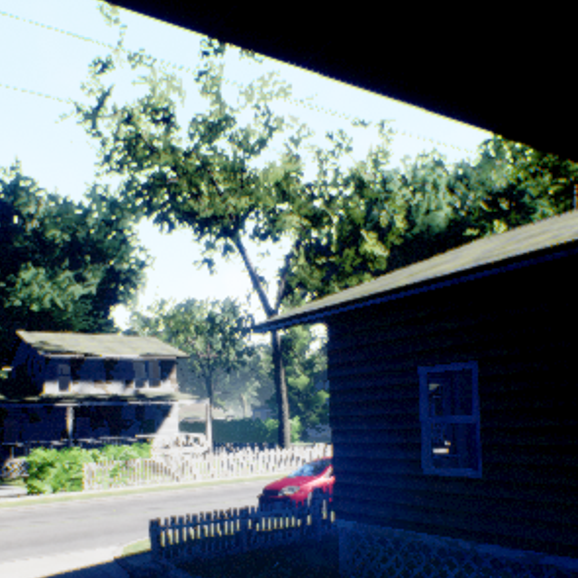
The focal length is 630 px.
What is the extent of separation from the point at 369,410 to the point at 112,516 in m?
11.9

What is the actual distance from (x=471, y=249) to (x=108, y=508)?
596 inches

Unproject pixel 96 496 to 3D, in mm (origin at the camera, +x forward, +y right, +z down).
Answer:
(23044, -7531, 8177)

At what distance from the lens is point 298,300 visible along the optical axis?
74340 millimetres

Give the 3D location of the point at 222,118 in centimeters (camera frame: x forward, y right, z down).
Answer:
(2924, -298, -698)

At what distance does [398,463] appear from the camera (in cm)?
953

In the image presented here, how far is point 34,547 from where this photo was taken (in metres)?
13.8

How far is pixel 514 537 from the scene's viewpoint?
781 centimetres

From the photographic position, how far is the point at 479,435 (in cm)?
844

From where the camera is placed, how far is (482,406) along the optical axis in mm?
8472

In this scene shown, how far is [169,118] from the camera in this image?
32.9 meters

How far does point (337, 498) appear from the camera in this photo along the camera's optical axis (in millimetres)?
10526

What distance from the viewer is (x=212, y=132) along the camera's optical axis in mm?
30660

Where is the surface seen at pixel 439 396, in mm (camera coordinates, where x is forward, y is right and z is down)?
(63211, 15120, 11317)

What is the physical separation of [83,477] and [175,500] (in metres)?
6.86

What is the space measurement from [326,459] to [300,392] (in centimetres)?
5432
